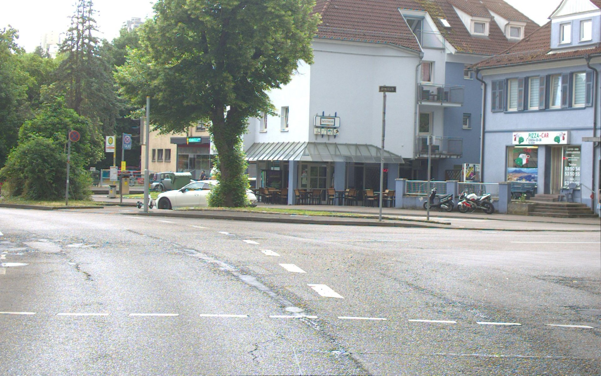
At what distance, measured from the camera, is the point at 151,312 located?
1113cm

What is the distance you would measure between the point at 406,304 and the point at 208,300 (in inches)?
90.3

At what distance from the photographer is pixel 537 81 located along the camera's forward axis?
52.3 m

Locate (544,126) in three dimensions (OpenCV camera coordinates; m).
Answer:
(11.84, -2.74, 51.65)

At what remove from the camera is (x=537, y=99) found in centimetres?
5227

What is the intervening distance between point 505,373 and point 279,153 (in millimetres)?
51733

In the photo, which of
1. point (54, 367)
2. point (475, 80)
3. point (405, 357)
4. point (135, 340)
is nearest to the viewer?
point (54, 367)

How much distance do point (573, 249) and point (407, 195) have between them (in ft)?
90.8

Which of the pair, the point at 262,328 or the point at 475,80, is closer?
the point at 262,328

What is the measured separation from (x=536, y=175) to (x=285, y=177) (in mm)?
16811

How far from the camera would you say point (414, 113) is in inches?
2312

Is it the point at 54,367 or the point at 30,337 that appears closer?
the point at 54,367

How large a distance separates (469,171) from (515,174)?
8373 mm

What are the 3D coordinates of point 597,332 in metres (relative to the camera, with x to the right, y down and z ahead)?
(3.02, 1.49, 10.84)

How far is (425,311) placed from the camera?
11.8m

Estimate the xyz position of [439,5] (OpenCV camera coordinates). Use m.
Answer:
(8.31, -10.40, 63.07)

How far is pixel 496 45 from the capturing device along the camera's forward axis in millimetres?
61890

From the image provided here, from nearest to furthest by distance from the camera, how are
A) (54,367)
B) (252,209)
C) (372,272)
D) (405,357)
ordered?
1. (54,367)
2. (405,357)
3. (372,272)
4. (252,209)

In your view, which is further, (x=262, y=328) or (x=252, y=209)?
(x=252, y=209)

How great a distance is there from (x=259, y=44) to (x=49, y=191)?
11037mm

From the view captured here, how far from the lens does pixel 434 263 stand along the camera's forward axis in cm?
1862

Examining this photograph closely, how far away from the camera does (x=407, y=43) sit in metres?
58.5

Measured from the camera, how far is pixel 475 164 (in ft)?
176
